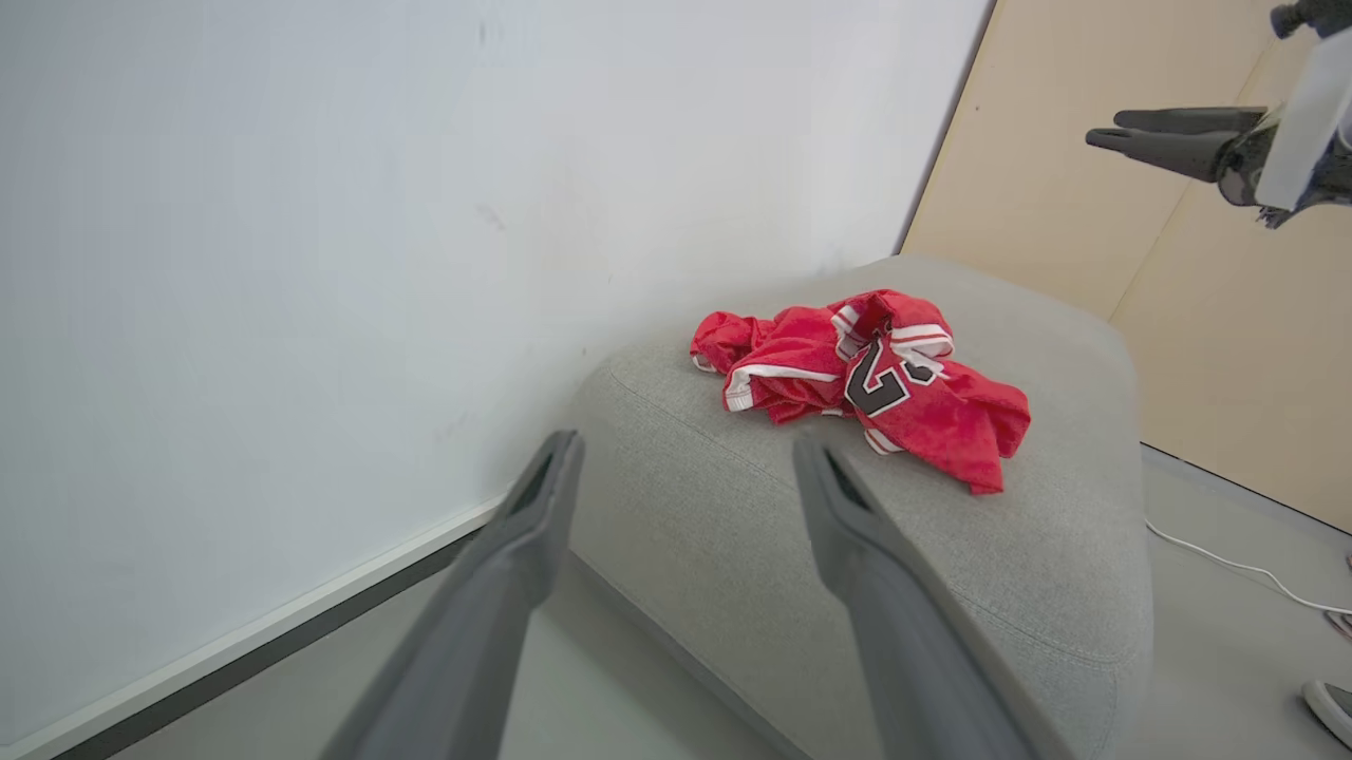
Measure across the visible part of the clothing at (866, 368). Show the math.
Physical span ≈ 30.9 cm
Edge pixels: (709, 315), (1029, 423)
Apparent span = √((1029 - 709)² + (423 - 315)²) = 338 px
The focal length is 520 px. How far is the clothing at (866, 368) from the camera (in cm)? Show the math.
Distance = focal length · physical span / apparent span = 520 · 30.9 / 338 = 47.5 cm
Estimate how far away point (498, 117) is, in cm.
46.0
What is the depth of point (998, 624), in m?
0.354
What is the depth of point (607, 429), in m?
0.516
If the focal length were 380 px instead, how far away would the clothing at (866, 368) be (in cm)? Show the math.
Distance = focal length · physical span / apparent span = 380 · 30.9 / 338 = 34.7 cm
